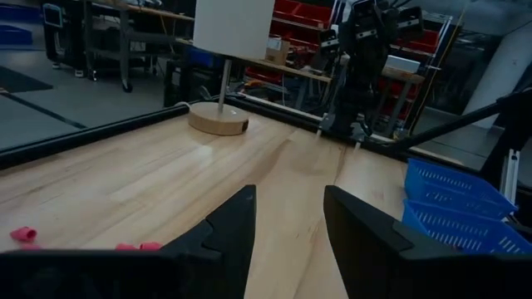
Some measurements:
[request] Give the two-axis move, ignoring depth, that centers the gripper on the slotted blue plastic tray located at 475,233. In cm, please. A rough figure will do.
[reply] Right by 29 cm; down by 19 cm
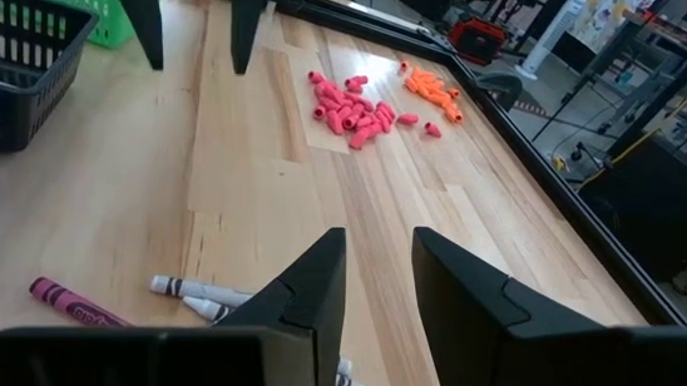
[request] Give the two-axis move, ignoring depth, that centers the gripper on the crayon located at 48,290. In cm, please. A rough figure will do.
[reply] Left by 14 cm; down by 6 cm
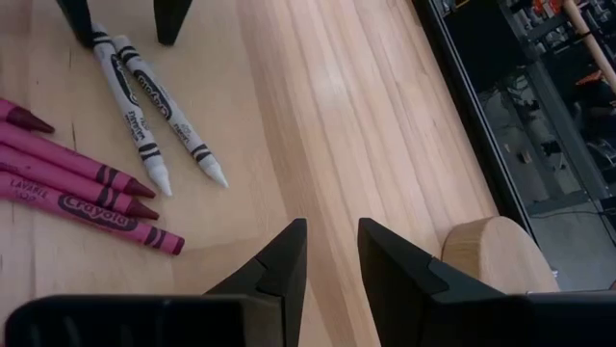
[request] Give the two-axis move, ignoring depth, that centers the gripper on the magenta crayon located at 24,141. In cm, please. A rough figure will do.
[reply] Left by 12 cm; up by 3 cm
